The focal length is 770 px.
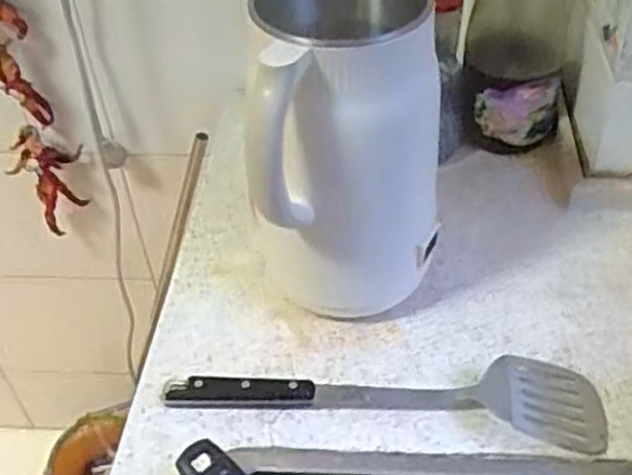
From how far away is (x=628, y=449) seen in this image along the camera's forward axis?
0.57 meters

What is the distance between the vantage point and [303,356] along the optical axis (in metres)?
0.66

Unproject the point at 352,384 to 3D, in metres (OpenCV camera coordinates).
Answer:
(0.030, 0.120, 0.628)

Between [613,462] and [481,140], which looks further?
[481,140]

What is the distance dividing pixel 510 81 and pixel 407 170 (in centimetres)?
26.4

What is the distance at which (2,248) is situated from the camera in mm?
1177

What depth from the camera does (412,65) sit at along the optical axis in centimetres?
52.3

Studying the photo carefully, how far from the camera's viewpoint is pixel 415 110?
21.81 inches

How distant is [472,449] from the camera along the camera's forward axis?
23.11 inches

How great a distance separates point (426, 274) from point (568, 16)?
362mm

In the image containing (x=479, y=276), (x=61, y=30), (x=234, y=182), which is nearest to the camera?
(x=479, y=276)

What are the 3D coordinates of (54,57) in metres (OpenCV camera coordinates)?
(-0.307, -0.211, 0.921)

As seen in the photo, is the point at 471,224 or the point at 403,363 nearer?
the point at 403,363

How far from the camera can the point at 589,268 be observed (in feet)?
2.35

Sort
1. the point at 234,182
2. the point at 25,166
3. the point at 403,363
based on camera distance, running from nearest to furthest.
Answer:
the point at 403,363 → the point at 234,182 → the point at 25,166

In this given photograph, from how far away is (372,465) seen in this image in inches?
22.94

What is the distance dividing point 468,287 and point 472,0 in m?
0.31

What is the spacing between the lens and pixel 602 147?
734mm

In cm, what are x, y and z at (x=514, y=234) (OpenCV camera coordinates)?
(19.9, -0.3, 75.8)

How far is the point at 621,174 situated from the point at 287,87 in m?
0.41

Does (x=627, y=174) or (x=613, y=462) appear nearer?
(x=613, y=462)

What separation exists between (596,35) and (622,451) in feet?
1.31

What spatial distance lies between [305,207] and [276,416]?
172 millimetres
